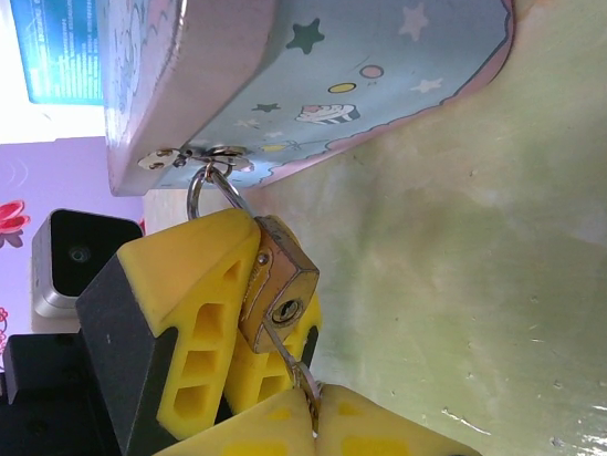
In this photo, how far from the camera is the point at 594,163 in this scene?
84 mm

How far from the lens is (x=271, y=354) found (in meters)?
0.13

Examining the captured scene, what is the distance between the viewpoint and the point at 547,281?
9.4 cm

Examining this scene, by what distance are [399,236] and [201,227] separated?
0.201ft

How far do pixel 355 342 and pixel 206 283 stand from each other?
0.07 meters

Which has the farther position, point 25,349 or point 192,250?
point 25,349

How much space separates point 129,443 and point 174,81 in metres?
0.09

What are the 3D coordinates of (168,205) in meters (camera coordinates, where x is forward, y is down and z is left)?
(0.477, -0.025, 0.149)

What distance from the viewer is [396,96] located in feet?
0.35

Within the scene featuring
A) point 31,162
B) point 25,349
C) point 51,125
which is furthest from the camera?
point 31,162

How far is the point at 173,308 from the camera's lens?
10.5 cm

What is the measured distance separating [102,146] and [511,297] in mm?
751

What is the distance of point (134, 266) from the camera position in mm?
118

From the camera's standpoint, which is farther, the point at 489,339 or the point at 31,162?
the point at 31,162

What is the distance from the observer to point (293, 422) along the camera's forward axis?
0.07 meters

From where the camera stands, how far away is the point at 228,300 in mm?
115

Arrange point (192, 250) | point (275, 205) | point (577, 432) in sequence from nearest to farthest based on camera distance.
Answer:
point (577, 432), point (192, 250), point (275, 205)

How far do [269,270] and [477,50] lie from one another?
71 millimetres

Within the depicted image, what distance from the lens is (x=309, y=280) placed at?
0.371 ft

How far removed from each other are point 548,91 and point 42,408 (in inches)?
6.35

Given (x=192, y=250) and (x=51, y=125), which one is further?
(x=51, y=125)

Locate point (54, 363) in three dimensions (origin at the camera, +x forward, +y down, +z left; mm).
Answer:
(140, 45, 82)

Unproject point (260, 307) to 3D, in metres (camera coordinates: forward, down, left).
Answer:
(0.115, 0.021, 0.012)
